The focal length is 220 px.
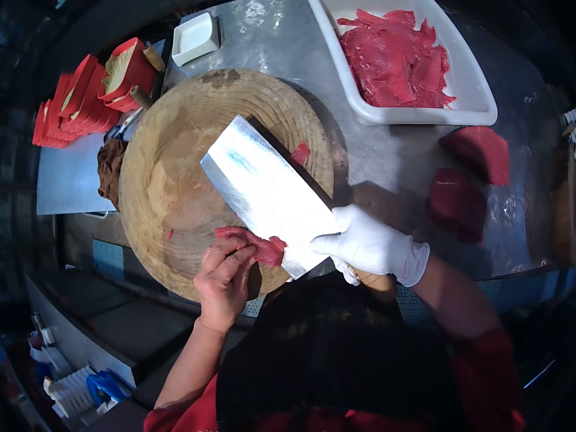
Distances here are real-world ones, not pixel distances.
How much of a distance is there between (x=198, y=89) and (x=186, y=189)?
7.29 inches

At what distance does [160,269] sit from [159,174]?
0.563ft

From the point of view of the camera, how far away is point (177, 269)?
13.20 inches

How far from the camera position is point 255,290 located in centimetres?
31.9

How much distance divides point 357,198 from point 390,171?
87 mm

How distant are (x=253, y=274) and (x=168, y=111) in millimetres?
330

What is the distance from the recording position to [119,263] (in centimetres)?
135.1

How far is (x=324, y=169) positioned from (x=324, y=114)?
17.4cm

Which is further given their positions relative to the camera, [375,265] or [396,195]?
[396,195]

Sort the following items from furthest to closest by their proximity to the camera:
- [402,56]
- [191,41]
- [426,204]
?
[191,41] > [426,204] > [402,56]

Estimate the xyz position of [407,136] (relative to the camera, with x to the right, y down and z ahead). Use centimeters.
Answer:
(24.7, -16.0, 38.5)

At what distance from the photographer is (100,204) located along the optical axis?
0.482 metres

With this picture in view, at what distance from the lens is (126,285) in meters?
1.332

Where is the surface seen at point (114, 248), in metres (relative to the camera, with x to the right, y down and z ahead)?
(-1.375, 0.266, 1.357)

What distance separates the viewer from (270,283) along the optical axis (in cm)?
31.7

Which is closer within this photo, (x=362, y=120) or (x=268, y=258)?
(x=268, y=258)

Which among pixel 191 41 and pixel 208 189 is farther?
pixel 191 41

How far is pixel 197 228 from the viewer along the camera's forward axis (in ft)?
1.087

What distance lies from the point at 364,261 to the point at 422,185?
25.8 centimetres

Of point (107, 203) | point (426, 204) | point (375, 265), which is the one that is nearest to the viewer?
point (375, 265)

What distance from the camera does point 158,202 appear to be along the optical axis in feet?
1.120

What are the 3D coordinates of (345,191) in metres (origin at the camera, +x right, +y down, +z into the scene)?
(0.109, -0.047, 0.409)

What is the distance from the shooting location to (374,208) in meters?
0.399
